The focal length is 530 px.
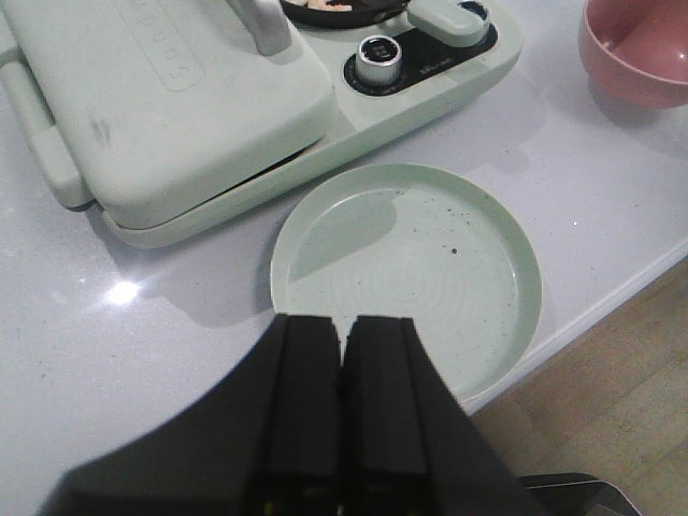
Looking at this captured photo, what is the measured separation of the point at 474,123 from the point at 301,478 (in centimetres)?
42.1

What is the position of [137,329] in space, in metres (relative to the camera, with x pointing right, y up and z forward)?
(-0.140, -0.064, 0.357)

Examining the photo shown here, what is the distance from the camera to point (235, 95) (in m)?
0.326

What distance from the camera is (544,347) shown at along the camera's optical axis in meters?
0.358

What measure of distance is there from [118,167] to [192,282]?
4.02 inches

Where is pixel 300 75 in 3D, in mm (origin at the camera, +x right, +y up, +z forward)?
(-28, 99, 332)

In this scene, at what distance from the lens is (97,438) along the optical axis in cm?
32.3

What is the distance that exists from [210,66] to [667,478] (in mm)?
1118

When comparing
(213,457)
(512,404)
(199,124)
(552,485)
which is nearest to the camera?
(213,457)

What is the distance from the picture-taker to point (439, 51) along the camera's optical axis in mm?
403

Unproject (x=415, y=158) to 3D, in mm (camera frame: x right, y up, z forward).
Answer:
(58, 62, 433)

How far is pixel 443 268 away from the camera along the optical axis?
37.9 centimetres

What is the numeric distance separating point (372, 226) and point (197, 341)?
148mm

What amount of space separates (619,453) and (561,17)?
869 millimetres

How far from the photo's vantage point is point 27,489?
308mm

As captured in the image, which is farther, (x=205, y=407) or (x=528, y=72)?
(x=528, y=72)

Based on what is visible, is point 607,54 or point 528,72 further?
point 528,72

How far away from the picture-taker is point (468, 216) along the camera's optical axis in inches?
15.77

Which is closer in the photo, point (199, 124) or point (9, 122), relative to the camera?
point (199, 124)

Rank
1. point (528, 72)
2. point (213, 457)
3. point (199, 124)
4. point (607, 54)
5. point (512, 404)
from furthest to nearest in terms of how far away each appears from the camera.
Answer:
point (512, 404) → point (528, 72) → point (607, 54) → point (199, 124) → point (213, 457)

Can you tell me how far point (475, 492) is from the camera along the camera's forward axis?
0.066 m

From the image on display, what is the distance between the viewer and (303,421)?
0.080m

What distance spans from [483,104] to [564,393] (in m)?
0.829
